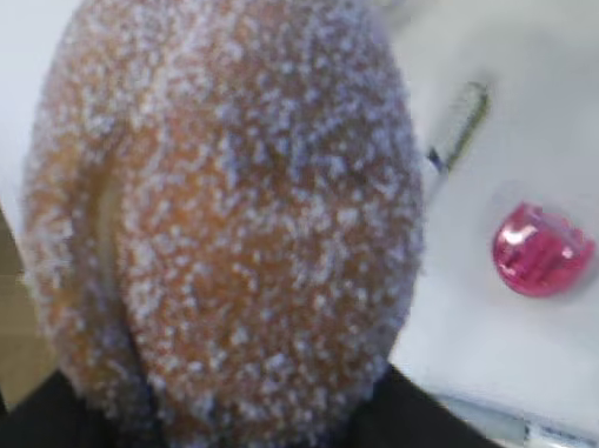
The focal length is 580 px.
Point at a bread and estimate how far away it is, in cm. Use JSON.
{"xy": [224, 192], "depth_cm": 6.5}
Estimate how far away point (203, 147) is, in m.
0.065
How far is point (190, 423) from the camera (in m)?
0.070
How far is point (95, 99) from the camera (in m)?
0.068
